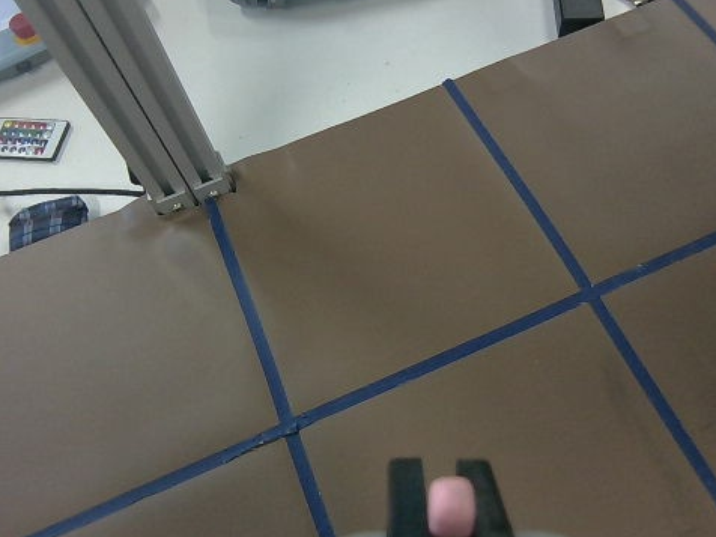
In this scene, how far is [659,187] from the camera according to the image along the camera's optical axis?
1.802ft

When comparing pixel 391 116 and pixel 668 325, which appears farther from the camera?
pixel 391 116

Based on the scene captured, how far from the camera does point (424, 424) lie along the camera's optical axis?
486 millimetres

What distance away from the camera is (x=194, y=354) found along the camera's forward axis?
533 millimetres

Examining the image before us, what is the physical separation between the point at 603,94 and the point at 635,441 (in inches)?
11.87

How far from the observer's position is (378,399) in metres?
0.50

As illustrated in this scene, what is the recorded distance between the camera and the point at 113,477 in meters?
0.50

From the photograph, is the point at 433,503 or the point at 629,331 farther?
the point at 629,331

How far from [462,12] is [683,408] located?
19.42 inches

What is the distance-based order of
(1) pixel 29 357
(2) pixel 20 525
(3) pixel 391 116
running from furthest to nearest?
(3) pixel 391 116
(1) pixel 29 357
(2) pixel 20 525

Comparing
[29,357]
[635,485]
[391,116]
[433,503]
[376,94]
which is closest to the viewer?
[433,503]

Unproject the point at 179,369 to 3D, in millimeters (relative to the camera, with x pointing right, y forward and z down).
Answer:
(-132, 529, 75)

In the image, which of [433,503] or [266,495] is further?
[266,495]

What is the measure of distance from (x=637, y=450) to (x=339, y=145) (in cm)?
33.8

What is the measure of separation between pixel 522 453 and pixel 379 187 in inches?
9.49

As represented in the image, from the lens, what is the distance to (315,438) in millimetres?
492

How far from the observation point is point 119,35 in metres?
0.44

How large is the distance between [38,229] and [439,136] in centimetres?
38.6

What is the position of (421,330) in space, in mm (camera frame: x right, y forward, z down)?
(48, 519, 46)

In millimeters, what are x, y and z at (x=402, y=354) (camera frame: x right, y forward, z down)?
(33, 512, 63)

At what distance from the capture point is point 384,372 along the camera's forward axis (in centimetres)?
50.8

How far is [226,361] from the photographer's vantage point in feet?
1.73

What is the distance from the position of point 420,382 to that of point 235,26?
1.641 ft
